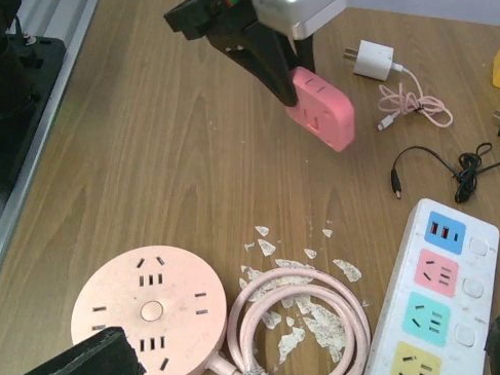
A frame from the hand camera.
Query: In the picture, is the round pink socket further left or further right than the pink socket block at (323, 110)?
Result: left
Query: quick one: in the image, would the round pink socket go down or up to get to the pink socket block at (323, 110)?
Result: up
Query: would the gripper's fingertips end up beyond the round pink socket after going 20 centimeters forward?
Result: Yes
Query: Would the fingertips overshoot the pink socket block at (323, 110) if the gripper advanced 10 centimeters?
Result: No
